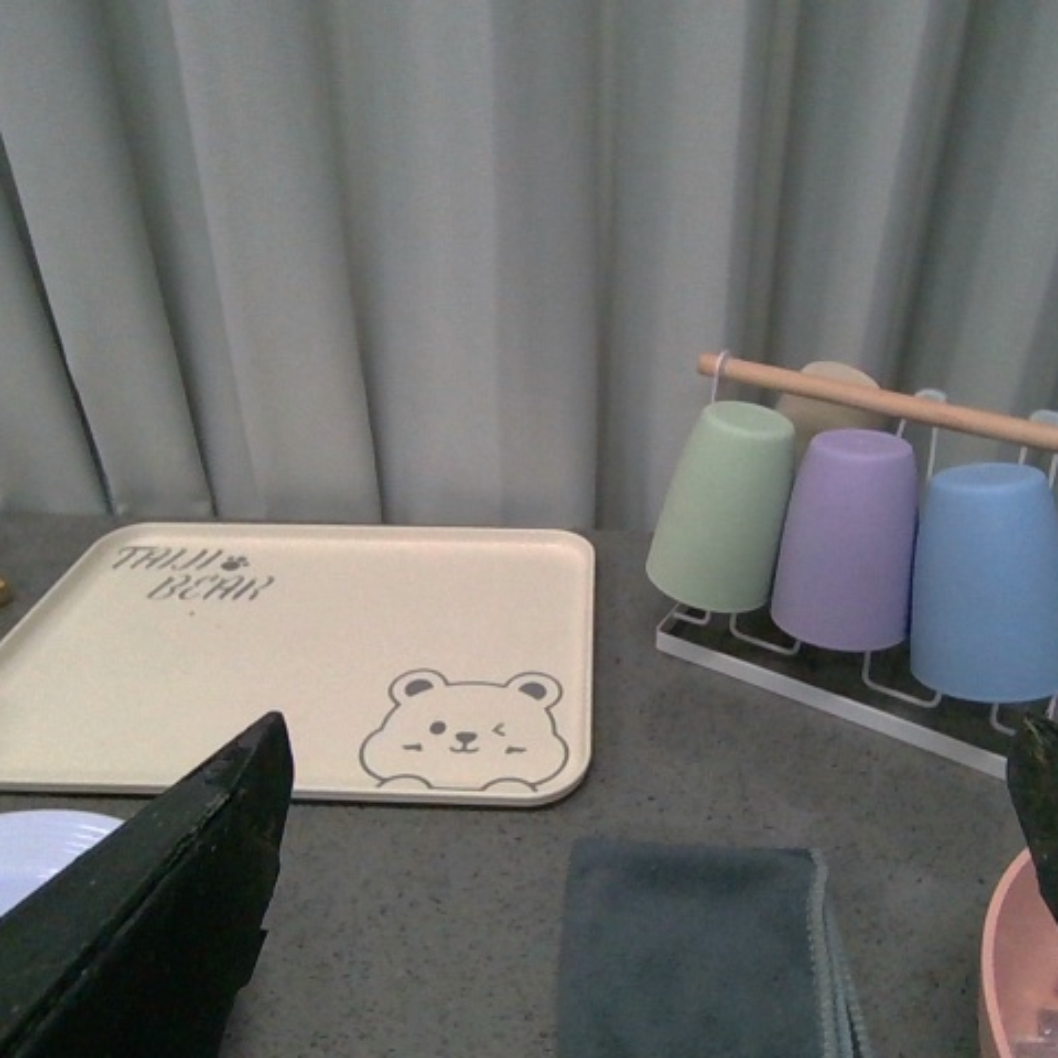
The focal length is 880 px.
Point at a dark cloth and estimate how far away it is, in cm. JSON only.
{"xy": [706, 962], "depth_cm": 37.1}
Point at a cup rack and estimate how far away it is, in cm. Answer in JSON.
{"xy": [913, 404], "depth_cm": 48.6}
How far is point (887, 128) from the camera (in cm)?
56.9
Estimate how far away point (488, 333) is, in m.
0.63
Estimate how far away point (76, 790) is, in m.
0.47
